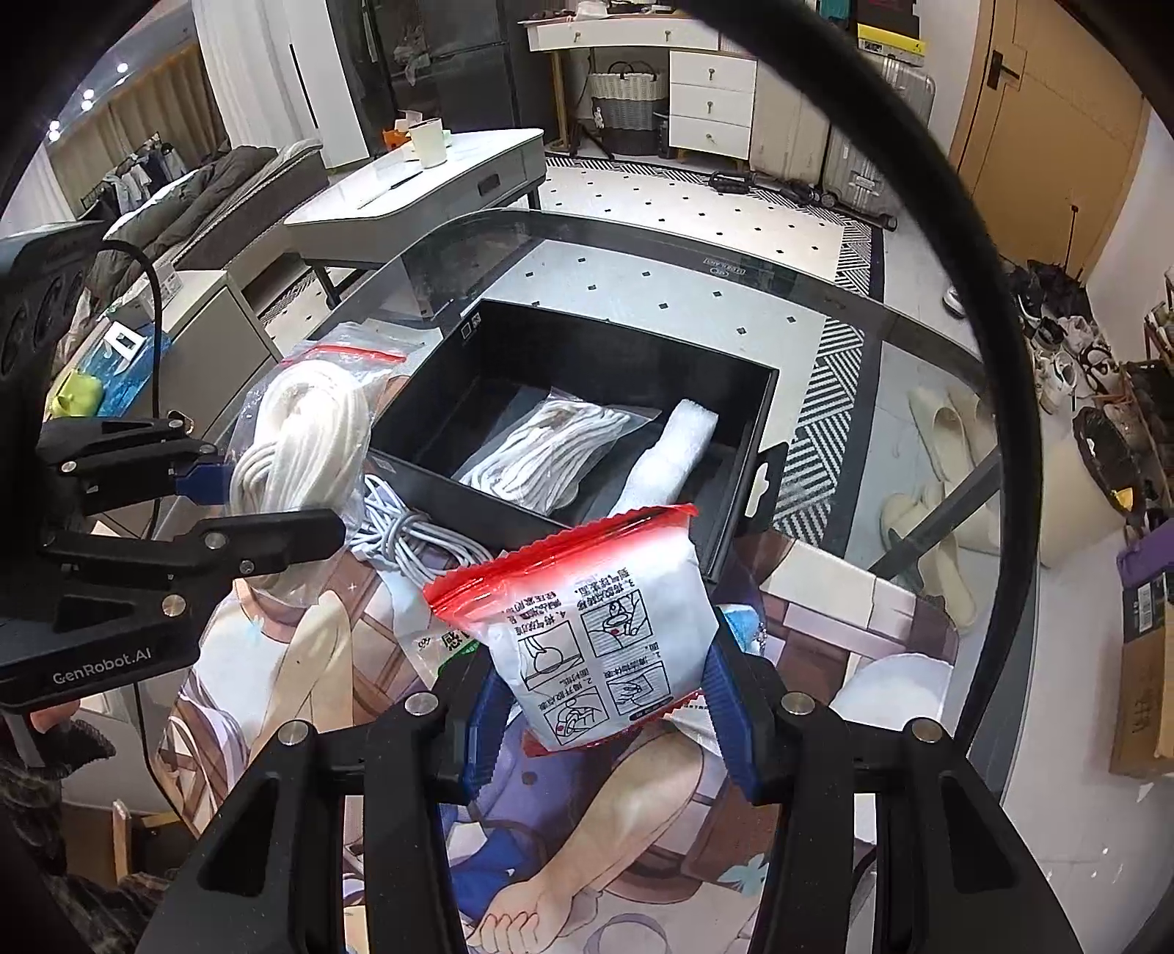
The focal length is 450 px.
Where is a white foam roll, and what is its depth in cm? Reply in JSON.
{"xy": [676, 456], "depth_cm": 22.7}
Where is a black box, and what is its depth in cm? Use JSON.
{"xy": [750, 459], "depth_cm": 18.0}
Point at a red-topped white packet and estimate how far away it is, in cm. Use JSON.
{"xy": [610, 624], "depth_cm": 9.3}
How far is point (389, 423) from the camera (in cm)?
20.7
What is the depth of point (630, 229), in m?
0.418
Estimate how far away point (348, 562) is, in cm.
24.4
